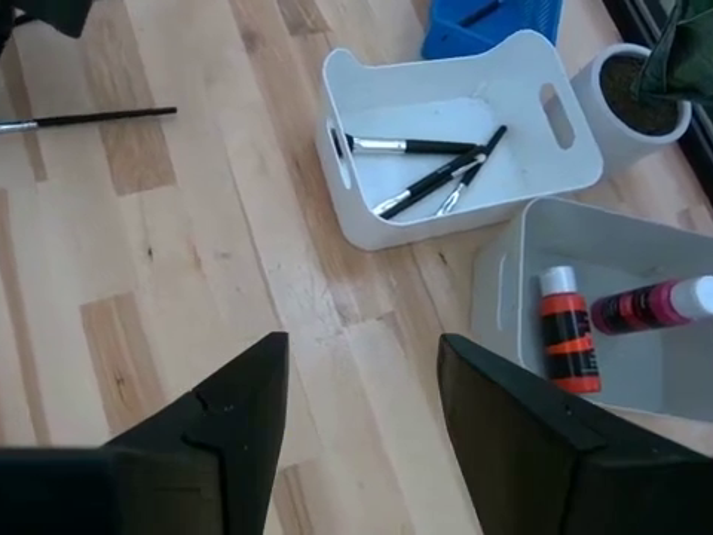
Along the gripper's pointing direction, how far is the fingertip plane from the grey tray @ [654, 367]? 0.261 metres forward.
gripper to the grey tray @ [654, 367]: go left or go right? I'm going with right.
How much should the claw move across and up or down to aim at the white tray @ [416, 104]? Shift it 0.076 metres right and 0.043 metres up.
Give the vertical distance between the gripper's pointing direction and the grey tray @ [654, 367] in the hand-mounted camera view. It's 0.167 metres down.
